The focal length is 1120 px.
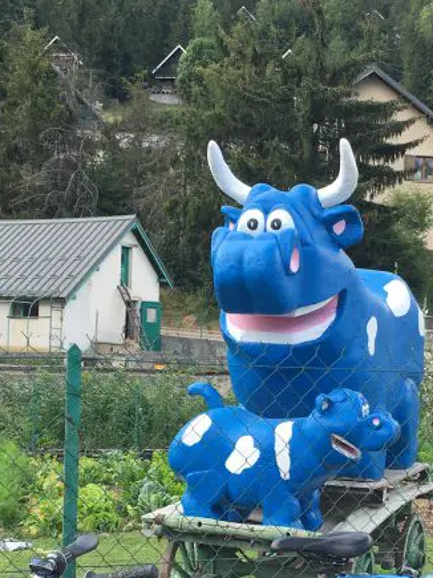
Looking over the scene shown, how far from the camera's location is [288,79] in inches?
1637

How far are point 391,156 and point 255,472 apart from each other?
37.5 meters

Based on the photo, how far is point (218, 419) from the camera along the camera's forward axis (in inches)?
222

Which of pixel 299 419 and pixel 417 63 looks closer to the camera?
pixel 299 419

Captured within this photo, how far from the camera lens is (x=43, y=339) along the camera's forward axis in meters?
30.3

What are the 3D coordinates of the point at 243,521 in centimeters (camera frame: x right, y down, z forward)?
(14, 117, 555)

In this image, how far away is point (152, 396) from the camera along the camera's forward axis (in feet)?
41.0

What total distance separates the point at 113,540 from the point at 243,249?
4097 millimetres

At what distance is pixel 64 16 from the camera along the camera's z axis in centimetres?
7902

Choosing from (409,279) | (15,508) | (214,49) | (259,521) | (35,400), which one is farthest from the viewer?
(214,49)

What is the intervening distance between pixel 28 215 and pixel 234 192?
40653mm

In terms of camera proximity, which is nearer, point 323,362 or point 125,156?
point 323,362

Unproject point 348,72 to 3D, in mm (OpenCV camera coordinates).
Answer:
(4785, -7719, 41487)

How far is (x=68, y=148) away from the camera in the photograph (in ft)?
157

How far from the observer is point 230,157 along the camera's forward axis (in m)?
41.3

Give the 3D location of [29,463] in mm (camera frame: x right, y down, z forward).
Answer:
(-1778, 1654, 10603)

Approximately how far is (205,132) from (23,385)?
30532 millimetres

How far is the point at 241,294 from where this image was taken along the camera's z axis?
5.54m

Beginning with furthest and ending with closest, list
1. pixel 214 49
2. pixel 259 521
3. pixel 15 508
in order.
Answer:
pixel 214 49 > pixel 15 508 > pixel 259 521

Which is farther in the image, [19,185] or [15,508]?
[19,185]

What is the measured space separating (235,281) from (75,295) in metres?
24.6

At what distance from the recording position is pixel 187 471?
5.61 meters

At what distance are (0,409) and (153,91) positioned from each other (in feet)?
225
